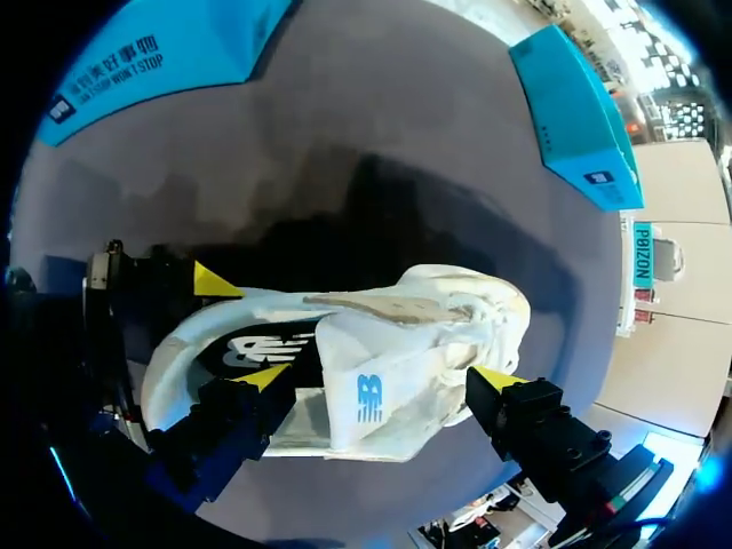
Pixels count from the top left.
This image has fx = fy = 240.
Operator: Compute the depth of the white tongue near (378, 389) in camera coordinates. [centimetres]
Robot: 9 centimetres
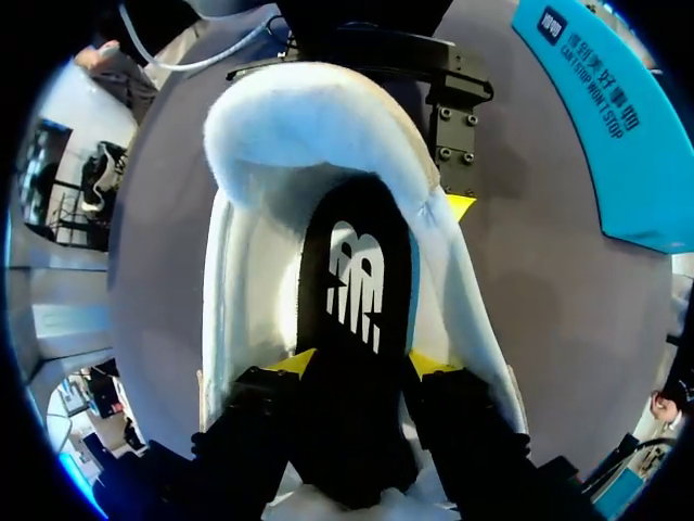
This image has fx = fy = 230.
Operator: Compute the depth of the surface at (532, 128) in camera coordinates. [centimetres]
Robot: 13 centimetres
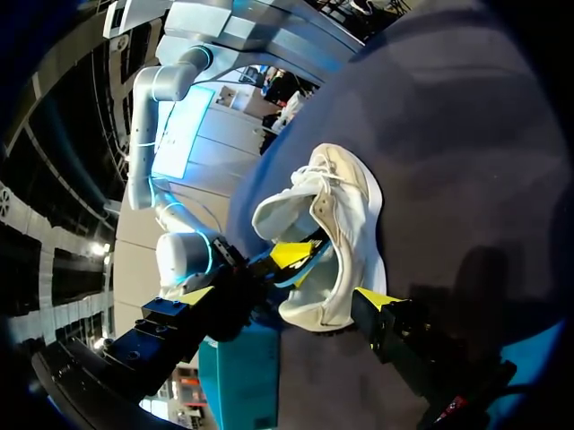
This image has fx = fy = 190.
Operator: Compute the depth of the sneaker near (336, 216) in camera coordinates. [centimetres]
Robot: 19 centimetres
